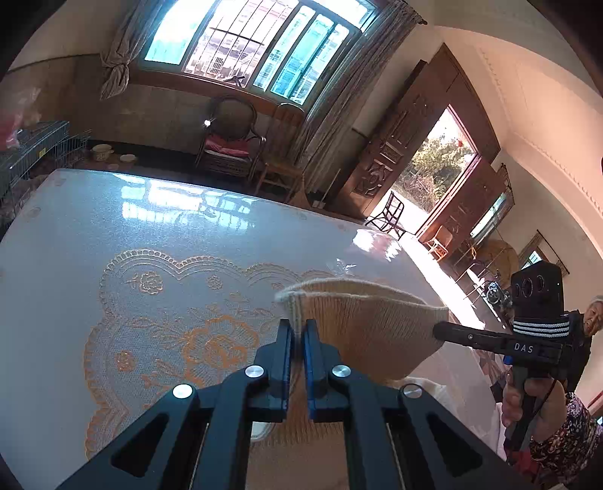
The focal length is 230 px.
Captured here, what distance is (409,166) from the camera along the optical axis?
122.92 inches

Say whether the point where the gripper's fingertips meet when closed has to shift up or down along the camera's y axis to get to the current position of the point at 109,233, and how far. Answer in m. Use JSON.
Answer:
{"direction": "up", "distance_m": 0.078}

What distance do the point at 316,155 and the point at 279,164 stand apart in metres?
0.529

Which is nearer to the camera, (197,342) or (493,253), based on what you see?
(197,342)

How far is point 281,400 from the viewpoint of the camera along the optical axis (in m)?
0.071

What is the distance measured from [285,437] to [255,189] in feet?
7.115

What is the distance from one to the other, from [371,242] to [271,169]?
5.738ft

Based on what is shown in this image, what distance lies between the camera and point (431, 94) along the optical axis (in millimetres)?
2040

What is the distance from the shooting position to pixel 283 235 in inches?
18.13

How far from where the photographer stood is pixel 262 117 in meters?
2.047

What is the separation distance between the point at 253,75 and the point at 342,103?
0.991 meters

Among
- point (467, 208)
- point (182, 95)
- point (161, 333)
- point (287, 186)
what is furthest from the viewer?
point (467, 208)

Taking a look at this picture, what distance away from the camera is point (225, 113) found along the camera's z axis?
175.6 cm

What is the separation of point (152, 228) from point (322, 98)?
245.8 cm

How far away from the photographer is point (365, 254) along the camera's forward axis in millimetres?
578

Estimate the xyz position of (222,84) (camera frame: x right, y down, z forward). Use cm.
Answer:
(-72.0, -172.2, 165.9)

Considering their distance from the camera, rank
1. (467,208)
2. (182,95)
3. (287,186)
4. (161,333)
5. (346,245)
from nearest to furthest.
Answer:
(161,333) < (346,245) < (182,95) < (287,186) < (467,208)

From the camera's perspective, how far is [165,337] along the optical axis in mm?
216

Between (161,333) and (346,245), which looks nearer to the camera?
(161,333)

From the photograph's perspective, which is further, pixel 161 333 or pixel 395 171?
pixel 395 171

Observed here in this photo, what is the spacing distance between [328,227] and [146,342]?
487 millimetres

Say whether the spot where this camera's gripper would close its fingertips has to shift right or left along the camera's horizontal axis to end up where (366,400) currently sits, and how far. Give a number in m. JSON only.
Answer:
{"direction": "right", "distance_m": 0.023}

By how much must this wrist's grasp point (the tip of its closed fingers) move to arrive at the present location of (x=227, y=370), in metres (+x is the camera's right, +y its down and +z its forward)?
(-0.076, 0.083, 0.096)

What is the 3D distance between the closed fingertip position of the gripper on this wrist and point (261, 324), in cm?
17.3

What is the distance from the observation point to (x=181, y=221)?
34.9 cm

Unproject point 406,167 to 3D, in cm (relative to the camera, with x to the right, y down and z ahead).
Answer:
(172.0, -149.2, 313.9)

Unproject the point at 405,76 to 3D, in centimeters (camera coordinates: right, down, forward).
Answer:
(132.5, -228.5, 192.1)
